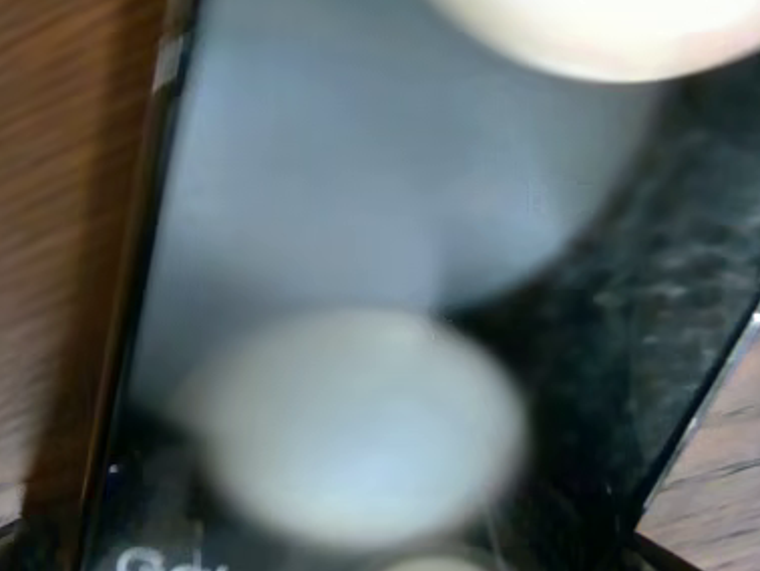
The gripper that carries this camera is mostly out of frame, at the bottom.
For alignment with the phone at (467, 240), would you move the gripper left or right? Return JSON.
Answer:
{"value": "right"}
